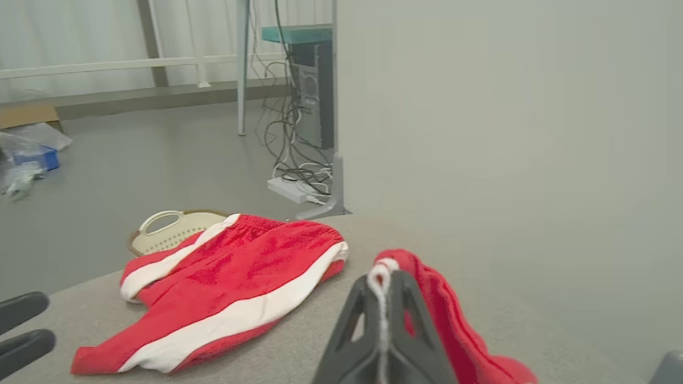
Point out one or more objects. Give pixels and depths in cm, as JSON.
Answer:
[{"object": "white perforated basket", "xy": [169, 228], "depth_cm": 106.7}]

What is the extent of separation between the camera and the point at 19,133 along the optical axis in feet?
5.77

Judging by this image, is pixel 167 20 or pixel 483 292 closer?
pixel 483 292

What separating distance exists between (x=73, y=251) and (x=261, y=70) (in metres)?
1.77

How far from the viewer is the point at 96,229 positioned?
4.238 feet

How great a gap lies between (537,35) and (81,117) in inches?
91.59

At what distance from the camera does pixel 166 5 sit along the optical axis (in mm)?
2405

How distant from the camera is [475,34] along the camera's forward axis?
0.73 m

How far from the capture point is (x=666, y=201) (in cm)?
50.4

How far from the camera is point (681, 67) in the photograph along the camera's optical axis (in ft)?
1.54

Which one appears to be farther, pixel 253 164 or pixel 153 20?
pixel 153 20

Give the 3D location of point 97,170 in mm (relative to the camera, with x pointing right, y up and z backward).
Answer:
(-940, 77, -1719)

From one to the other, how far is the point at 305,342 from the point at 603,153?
0.49m

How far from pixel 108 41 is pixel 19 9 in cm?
37.3

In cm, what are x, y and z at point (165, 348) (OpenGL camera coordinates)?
(-14.1, -12.5, -33.2)

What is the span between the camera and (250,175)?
1689 millimetres

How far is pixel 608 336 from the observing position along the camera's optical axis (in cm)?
60.2

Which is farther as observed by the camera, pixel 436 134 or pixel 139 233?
pixel 139 233
